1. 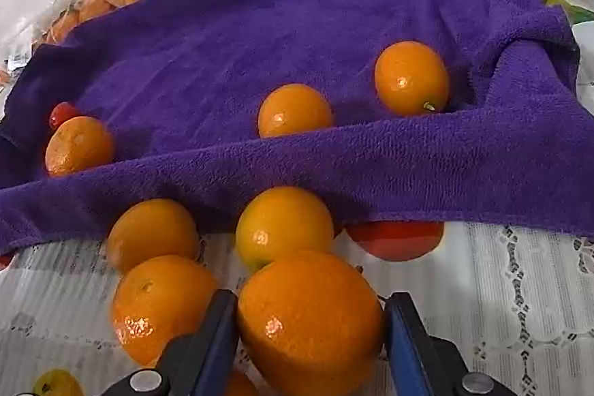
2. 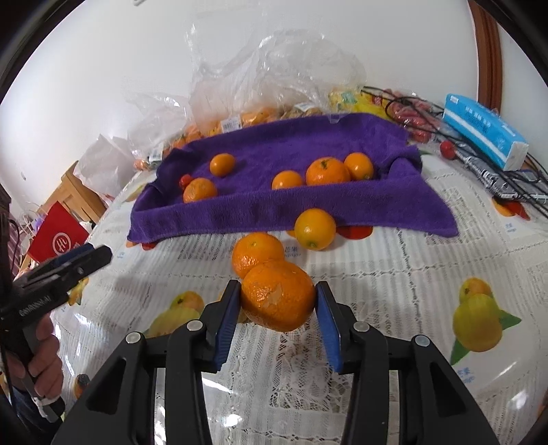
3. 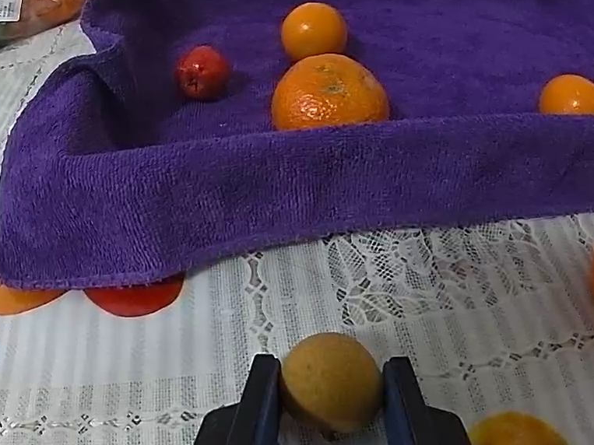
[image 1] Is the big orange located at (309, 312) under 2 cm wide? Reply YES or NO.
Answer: NO.
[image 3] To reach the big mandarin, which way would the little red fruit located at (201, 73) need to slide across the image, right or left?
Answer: right
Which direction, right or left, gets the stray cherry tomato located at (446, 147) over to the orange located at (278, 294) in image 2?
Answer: left
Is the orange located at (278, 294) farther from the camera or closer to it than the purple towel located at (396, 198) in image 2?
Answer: closer
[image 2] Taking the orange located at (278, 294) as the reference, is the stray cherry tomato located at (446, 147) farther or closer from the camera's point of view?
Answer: farther
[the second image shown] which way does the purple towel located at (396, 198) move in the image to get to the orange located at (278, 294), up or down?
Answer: down
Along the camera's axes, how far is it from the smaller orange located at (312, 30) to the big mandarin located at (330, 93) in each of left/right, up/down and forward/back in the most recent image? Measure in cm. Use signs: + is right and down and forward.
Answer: [+0.8, +4.9, -5.0]
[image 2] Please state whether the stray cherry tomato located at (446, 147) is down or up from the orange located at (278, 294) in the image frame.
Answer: up
